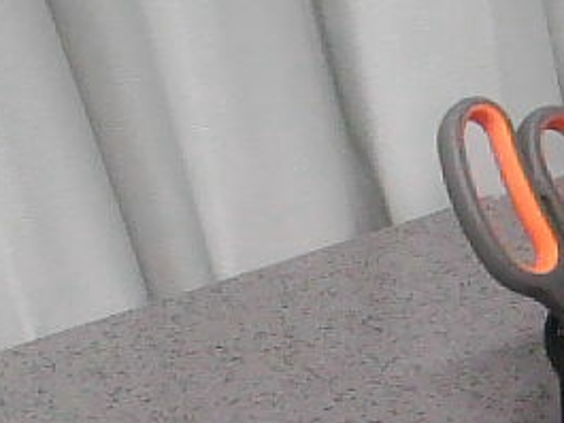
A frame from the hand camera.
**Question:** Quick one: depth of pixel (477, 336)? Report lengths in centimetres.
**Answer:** 52.7cm

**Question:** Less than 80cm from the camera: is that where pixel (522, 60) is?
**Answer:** yes

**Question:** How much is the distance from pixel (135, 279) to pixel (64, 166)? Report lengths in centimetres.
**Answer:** 8.8cm

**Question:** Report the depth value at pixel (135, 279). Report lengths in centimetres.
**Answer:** 60.6cm

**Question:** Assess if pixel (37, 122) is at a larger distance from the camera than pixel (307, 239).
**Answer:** no

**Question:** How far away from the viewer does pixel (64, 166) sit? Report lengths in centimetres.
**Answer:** 55.1cm

